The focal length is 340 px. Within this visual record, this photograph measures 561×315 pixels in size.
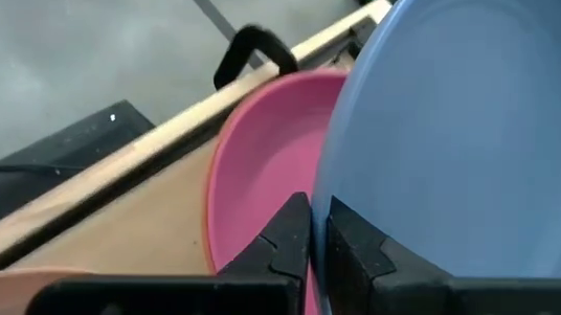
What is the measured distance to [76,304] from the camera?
0.035m

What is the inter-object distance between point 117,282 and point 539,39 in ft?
0.568

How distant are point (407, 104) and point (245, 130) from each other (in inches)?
3.84

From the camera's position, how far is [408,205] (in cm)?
13.1

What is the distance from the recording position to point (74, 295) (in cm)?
3.4

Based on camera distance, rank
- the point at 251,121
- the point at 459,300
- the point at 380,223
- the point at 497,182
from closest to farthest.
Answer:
the point at 459,300
the point at 380,223
the point at 497,182
the point at 251,121

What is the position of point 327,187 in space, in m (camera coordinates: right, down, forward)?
(0.012, 0.008, 0.088)

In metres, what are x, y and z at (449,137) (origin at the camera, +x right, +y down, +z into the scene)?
(0.067, -0.008, 0.132)

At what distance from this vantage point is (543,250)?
167 mm

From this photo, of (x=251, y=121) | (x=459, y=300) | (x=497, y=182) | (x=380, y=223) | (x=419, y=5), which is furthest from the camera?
(x=251, y=121)

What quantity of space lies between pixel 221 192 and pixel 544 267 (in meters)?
0.170

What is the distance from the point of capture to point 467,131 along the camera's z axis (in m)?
0.135

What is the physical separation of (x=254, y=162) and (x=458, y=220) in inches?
4.40

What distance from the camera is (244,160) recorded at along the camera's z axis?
19.8cm

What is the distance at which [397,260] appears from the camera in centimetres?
6.4

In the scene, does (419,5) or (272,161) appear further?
(272,161)

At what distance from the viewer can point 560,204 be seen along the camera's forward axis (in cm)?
16.8

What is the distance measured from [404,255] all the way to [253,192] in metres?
0.144

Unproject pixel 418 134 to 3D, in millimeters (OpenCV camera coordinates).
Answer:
(51, -9, 124)

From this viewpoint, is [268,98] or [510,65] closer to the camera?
[510,65]

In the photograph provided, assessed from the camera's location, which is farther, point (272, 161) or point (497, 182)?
point (272, 161)

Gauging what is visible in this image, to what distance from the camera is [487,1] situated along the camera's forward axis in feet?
0.387

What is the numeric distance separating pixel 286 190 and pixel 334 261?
13.4cm
